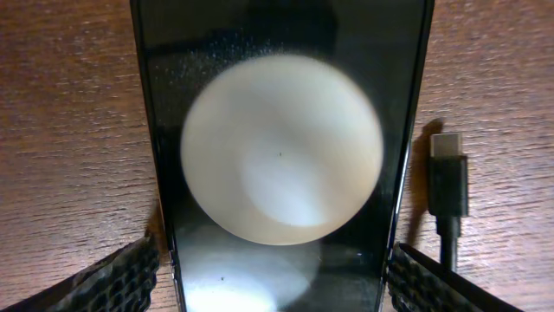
Q1. State the gripper-frame displacement from the fingertips to the phone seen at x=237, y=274.
A1. 0.5 in left, 0.1 in down, 0.2 in back.

